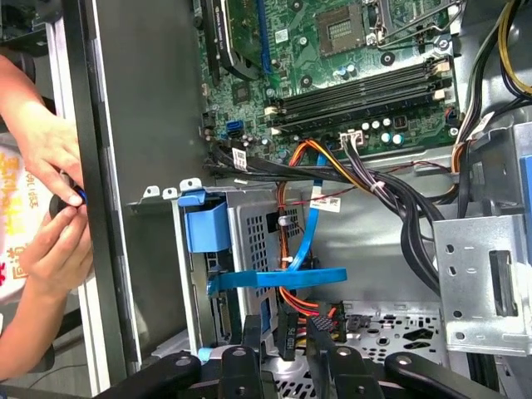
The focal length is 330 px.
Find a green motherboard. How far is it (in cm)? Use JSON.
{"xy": [333, 79], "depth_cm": 30.8}
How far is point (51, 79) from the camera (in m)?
0.529
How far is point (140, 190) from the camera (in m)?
0.252
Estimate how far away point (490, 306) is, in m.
0.143
